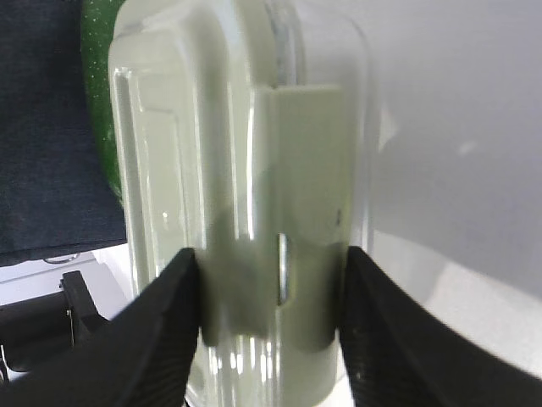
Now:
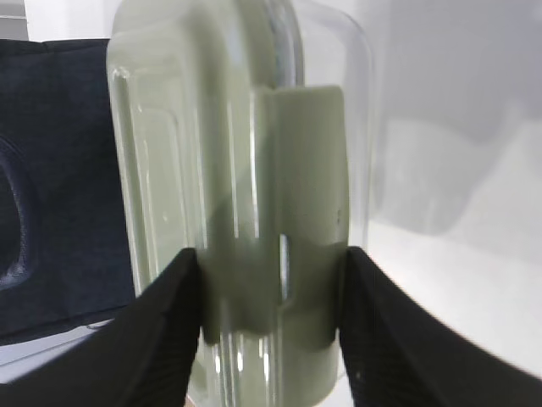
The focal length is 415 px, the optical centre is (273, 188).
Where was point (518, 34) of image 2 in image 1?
out of view
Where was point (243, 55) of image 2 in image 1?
moved
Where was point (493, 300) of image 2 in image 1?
[447, 284]
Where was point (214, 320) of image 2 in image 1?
moved
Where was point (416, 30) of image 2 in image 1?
out of view
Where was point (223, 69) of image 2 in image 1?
moved
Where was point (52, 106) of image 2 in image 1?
out of view
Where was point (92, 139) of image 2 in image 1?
[36, 55]
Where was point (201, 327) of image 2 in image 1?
on the gripper
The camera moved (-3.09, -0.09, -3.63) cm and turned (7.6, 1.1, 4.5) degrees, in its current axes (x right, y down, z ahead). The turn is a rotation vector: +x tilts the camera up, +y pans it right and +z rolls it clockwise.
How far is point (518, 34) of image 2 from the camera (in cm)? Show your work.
In image 1: out of view, so can't triangulate
Depth by eye ≈ 14.0 cm
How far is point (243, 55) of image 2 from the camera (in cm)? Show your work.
In image 1: it moved, so can't triangulate
Depth by eye ≈ 9.1 cm
